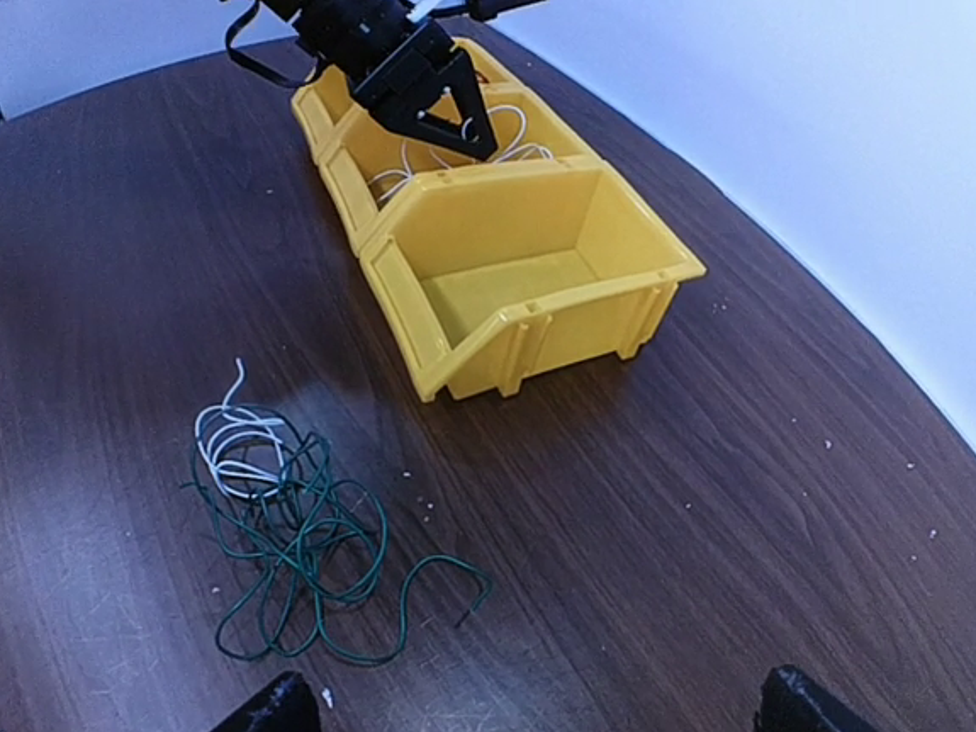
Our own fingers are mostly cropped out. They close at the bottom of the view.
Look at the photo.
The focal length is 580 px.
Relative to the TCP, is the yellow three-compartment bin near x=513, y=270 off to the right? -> no
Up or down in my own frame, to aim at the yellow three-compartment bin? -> up
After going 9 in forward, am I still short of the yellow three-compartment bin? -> yes
